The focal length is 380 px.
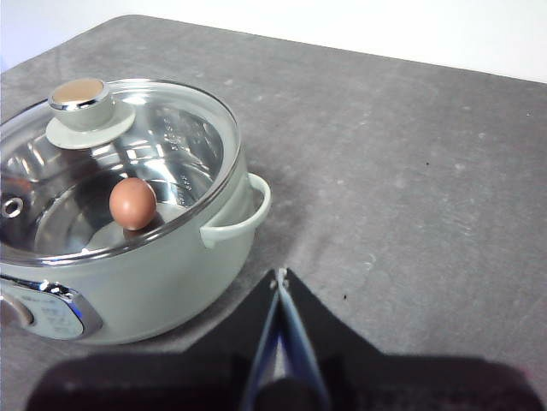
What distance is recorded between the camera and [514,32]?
61.7cm

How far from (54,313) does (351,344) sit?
0.272 meters

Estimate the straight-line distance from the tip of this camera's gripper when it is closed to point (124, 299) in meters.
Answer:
0.197

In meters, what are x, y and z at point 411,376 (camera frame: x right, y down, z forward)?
(0.018, 0.024, 0.054)

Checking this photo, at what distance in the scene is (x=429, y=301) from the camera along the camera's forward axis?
0.370 metres

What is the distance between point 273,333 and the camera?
4.24 inches

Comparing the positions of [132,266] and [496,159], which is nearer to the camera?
[132,266]

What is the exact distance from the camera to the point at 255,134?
0.576 metres

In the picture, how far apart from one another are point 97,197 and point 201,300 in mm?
177

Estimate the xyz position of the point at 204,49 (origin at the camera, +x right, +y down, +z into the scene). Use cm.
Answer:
(-15.5, -31.7, 79.1)

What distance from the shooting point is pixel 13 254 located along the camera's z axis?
0.871 ft

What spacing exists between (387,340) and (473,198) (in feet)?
0.723

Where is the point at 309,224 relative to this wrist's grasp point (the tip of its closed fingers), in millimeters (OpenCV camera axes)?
(34, -2, 313)

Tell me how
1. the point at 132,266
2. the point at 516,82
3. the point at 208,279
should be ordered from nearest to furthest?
the point at 132,266 → the point at 208,279 → the point at 516,82

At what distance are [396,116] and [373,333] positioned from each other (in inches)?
14.19

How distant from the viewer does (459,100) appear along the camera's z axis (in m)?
0.612

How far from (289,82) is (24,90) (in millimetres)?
481

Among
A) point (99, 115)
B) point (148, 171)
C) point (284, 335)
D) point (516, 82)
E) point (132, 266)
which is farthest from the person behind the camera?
point (516, 82)

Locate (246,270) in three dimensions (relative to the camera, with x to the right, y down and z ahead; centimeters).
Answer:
(-3.6, 6.9, 40.6)

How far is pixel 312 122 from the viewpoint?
589 millimetres

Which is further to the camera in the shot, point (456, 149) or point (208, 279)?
point (456, 149)

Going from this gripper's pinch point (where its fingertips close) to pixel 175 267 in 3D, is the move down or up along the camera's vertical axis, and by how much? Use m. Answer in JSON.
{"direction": "down", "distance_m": 0.022}

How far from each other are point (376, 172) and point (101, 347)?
1.208ft

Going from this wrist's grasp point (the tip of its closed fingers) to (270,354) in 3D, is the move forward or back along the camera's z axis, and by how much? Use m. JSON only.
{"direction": "back", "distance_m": 0.030}

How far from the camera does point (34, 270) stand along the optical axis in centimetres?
25.8

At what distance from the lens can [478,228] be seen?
43.1 centimetres

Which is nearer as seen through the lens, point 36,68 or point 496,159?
point 496,159
